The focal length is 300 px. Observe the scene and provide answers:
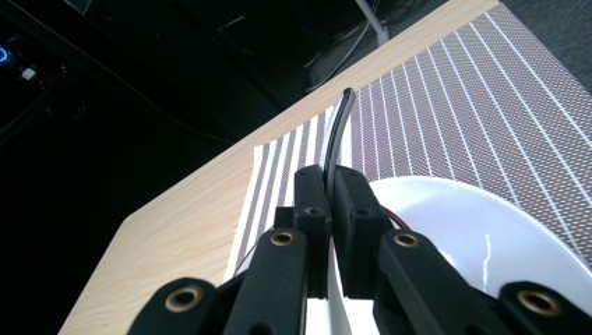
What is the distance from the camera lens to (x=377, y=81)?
1.046 ft

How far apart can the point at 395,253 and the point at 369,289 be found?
0.019 m

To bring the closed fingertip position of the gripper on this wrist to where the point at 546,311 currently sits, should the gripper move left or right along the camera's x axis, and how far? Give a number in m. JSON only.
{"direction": "right", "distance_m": 0.034}

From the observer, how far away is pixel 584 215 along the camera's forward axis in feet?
0.465

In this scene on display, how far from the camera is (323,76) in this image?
2102 mm

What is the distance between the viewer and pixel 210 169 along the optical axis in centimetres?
51.1

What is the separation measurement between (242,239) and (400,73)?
233mm

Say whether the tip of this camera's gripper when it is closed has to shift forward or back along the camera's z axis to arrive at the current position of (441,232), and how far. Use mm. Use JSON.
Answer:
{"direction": "forward", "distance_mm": 58}

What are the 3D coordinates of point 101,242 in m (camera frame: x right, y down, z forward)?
(-0.780, 0.301, 1.211)

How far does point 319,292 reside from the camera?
8.0 centimetres

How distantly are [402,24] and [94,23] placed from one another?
5.286 feet

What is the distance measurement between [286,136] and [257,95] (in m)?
1.323

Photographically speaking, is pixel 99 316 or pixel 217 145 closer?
pixel 99 316

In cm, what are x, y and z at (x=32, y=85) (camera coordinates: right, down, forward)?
(-102.7, -31.9, 117.8)

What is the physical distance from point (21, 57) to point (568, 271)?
164.3 centimetres

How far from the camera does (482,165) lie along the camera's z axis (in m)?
0.189

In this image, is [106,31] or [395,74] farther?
[106,31]

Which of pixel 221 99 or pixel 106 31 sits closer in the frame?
pixel 106 31

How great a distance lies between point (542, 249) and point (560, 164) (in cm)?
5.8

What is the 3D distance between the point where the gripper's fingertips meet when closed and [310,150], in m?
0.218

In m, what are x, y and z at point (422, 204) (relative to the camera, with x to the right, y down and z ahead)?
(0.076, 0.022, 0.181)

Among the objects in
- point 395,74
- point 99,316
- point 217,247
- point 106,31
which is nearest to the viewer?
point 395,74

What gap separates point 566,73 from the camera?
186 mm

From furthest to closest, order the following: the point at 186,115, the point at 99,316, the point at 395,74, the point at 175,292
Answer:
the point at 186,115 > the point at 99,316 > the point at 395,74 > the point at 175,292

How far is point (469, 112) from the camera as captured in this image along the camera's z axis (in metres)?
0.219

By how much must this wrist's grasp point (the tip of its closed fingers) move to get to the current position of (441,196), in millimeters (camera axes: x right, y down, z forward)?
(75, 10, 61)

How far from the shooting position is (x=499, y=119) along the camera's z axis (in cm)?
19.9
